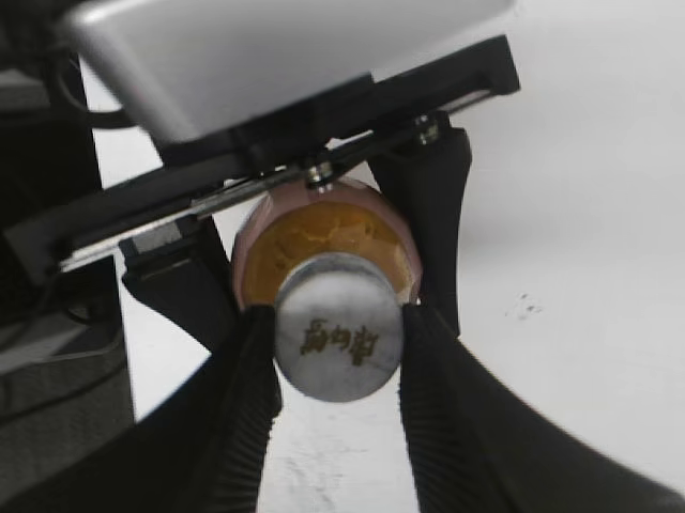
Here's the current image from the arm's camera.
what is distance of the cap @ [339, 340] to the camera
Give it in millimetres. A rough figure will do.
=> 109 millimeters
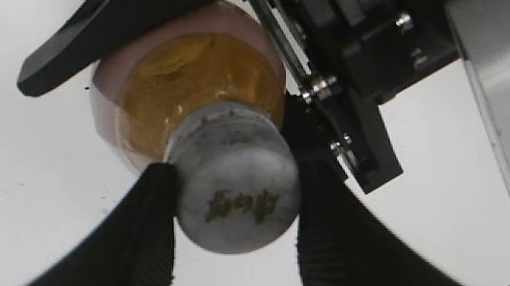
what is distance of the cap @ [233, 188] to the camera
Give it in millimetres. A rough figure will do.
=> 108 millimeters
